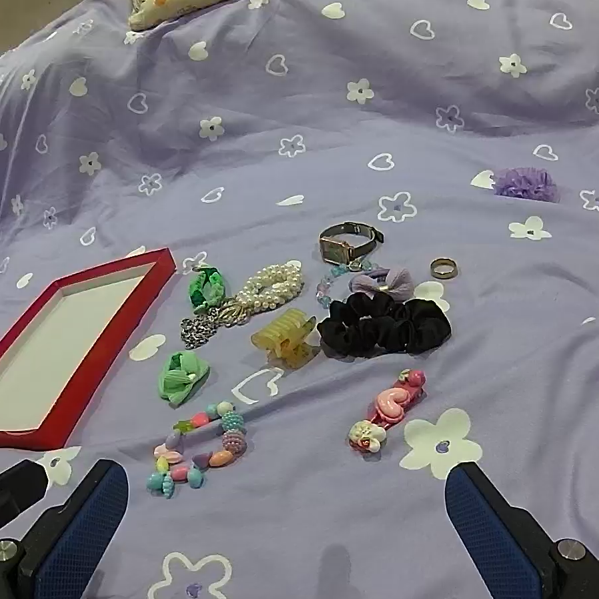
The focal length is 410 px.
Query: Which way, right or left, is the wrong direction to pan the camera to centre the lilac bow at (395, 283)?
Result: left
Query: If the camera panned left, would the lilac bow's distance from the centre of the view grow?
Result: yes
